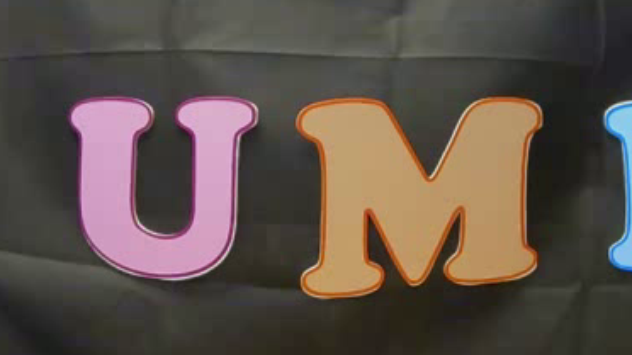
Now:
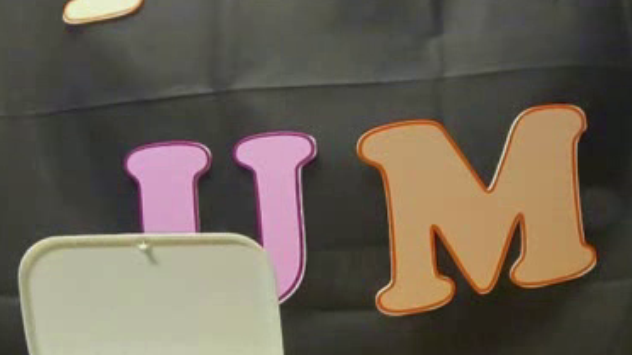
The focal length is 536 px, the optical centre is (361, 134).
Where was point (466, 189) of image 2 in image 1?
[406, 175]
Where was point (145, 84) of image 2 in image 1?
[99, 37]
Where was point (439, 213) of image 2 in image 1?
[375, 197]
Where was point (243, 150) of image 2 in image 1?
[186, 112]
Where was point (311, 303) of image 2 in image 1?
[237, 276]
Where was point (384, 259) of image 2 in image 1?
[314, 238]
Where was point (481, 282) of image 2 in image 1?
[413, 273]
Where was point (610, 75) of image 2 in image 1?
[574, 74]
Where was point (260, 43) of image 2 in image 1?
[218, 5]
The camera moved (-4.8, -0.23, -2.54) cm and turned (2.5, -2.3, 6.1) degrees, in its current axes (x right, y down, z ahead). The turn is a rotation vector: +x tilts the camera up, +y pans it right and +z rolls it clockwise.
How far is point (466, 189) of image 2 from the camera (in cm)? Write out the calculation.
Same point in image 1: (406, 175)
Lens distortion: too large to triangulate
Depth ≈ 71.7 cm
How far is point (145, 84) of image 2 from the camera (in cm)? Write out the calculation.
Same point in image 1: (99, 37)
Lens distortion: too large to triangulate
Depth ≈ 81.2 cm
